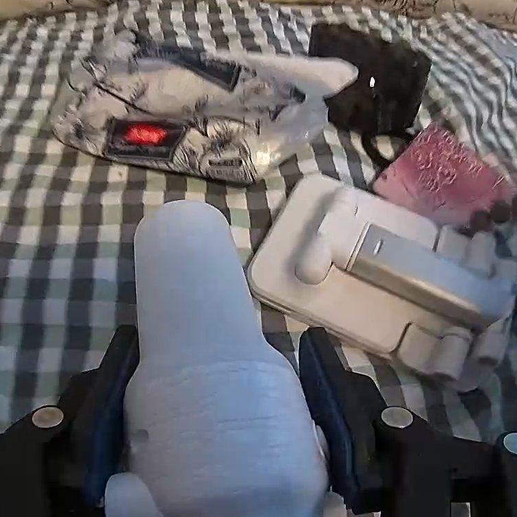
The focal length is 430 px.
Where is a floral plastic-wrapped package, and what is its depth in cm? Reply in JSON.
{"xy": [138, 101], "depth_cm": 18.8}
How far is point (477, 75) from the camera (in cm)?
27.7
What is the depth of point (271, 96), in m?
0.174
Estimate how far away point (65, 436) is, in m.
0.071
